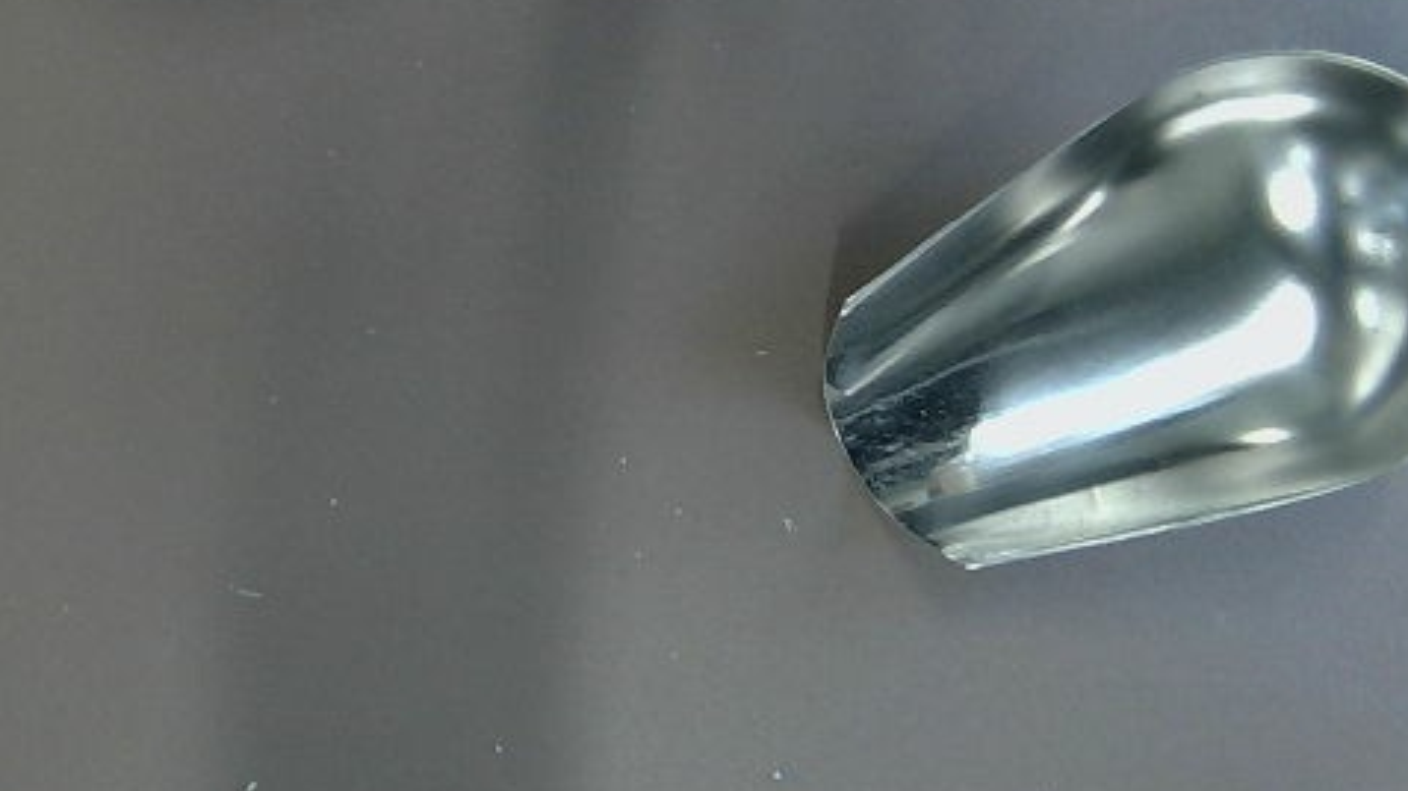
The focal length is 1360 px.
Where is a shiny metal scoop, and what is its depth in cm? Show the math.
Pixel: (1247, 290)
Edges: (1142, 98), (1237, 513)
Apparent size = sqrt((1237 - 1142)**2 + (513 - 98)**2) = 426 px
Real size ~ 9.7 cm
Distance = focal length * real size / apparent size = 1360 * 9.7 / 426 = 31.0 cm
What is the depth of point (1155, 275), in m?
0.312
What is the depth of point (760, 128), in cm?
34.6
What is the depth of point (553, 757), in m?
0.350
